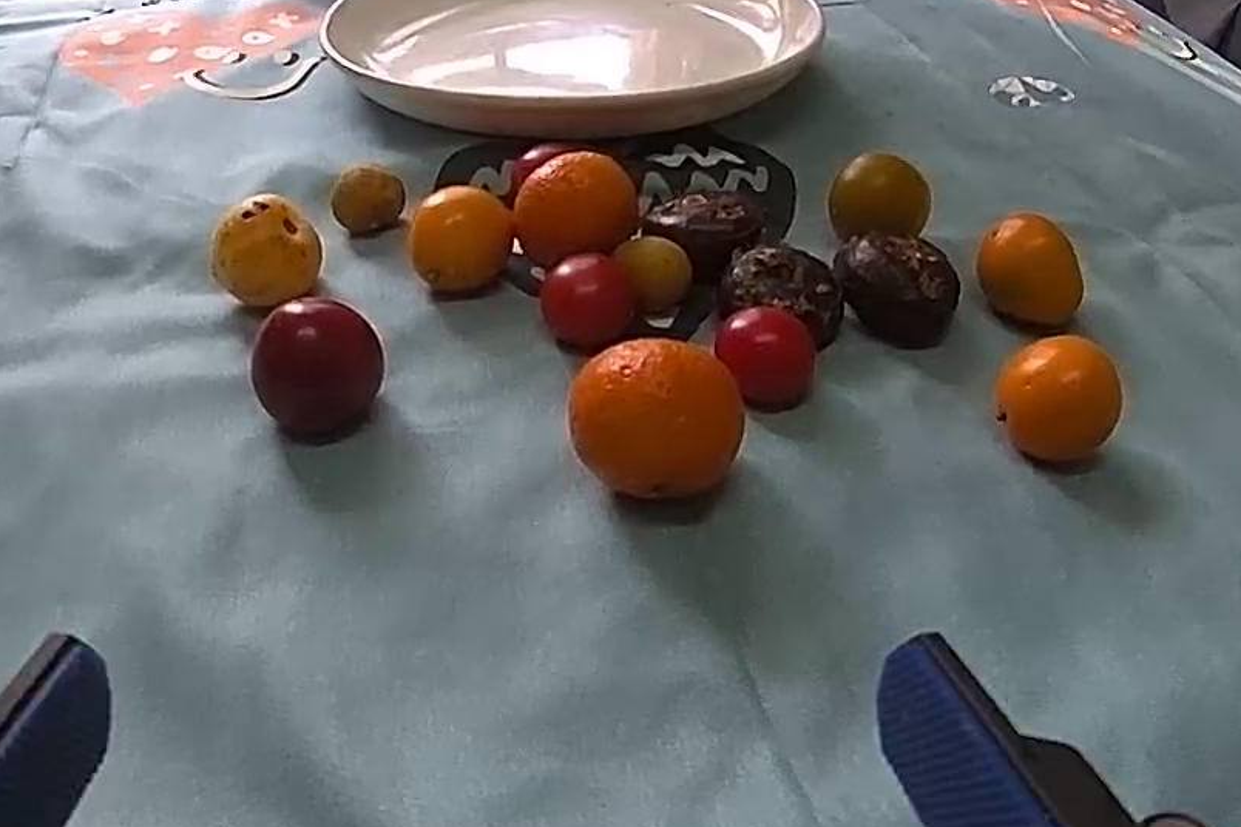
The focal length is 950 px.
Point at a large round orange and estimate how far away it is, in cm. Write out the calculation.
Location: (656, 417)
Opposite edges: (568, 419), (744, 419)
Apparent size = 744 − 568 = 176 px
Real size ≈ 4.5 cm
Depth = focal length × real size / apparent size = 950 × 4.5 / 176 = 24.3 cm
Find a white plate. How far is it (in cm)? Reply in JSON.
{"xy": [596, 34], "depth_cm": 49.3}
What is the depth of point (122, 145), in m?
0.421
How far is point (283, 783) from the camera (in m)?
0.190
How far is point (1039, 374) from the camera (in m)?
0.242
